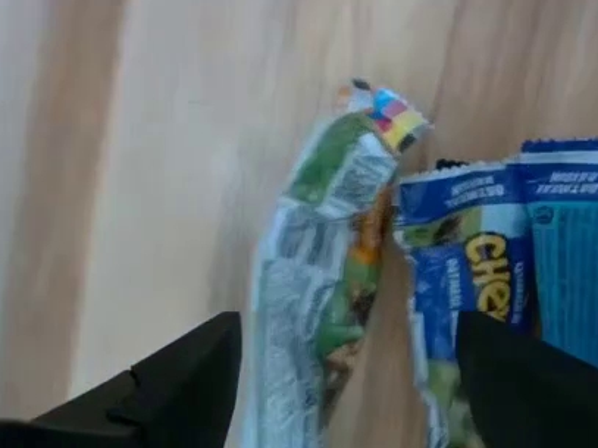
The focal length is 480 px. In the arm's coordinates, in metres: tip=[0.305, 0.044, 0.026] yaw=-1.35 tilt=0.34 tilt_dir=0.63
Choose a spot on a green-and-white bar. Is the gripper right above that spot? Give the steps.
Green-and-white bar: pixel (313, 262)
Where the gripper would land: (358, 312)
Offset right in the picture ≈ -0.012 m
Offset up in the picture ≈ 0.016 m
Picture right, in the arm's axes = (cos(yaw), sin(yaw)) = (cos(-1.35), sin(-1.35)) = (0.219, -0.976)
Picture up, in the arm's axes = (-sin(yaw), cos(yaw)) = (0.976, 0.219)
Move = offset right × picture right + offset up × picture up = -0.012 × (0.219, -0.976) + 0.016 × (0.976, 0.219) = (0.013, 0.015) m
New position = tip + move = (0.305, 0.044) + (0.013, 0.015) = (0.318, 0.059) m
Distance to move = √(0.013² + 0.015²) = 0.01985 m
Lined up (within 0.02 m)? 0.01985 < 0.02, so yes
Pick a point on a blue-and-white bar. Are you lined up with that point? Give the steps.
Blue-and-white bar: pixel (467, 282)
Where the gripper would land: (358, 312)
Offset right in the picture ≈ 0.029 m
Offset up in the picture ≈ 0.010 m
Picture right, in the arm's axes = (cos(yaw), sin(yaw)) = (cos(-1.35), sin(-1.35)) = (0.219, -0.976)
Picture up, in the arm's axes = (-sin(yaw), cos(yaw)) = (0.976, 0.219)
Move = offset right × picture right + offset up × picture up = 0.029 × (0.219, -0.976) + 0.010 × (0.976, 0.219) = (0.016, -0.026) m
New position = tip + move = (0.305, 0.044) + (0.016, -0.026) = (0.321, 0.018) m
Distance to move = √(0.016² + (-0.026)²) = 0.031 m
Lined up (within 0.02 m)? 0.031 ≥ 0.02, so no
